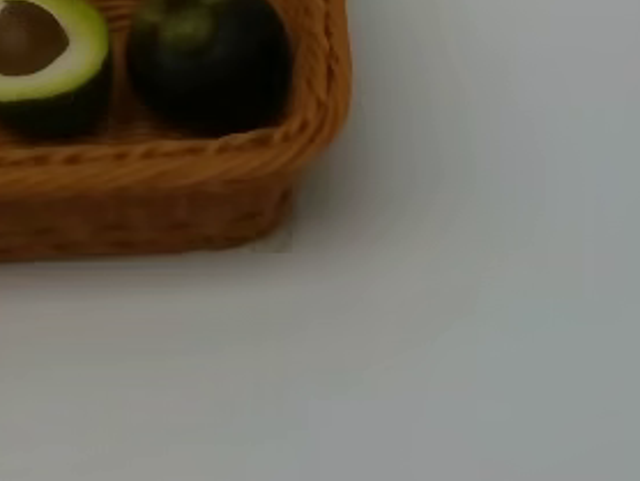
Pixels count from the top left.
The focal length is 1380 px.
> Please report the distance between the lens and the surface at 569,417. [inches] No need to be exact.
It's about 19 inches away.
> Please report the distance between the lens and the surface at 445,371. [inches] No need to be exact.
It's about 20 inches away.
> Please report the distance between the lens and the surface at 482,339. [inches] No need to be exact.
It's about 20 inches away.
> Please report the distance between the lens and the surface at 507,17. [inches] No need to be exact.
It's about 26 inches away.
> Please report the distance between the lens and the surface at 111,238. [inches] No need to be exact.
It's about 21 inches away.
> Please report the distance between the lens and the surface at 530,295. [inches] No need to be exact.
It's about 20 inches away.
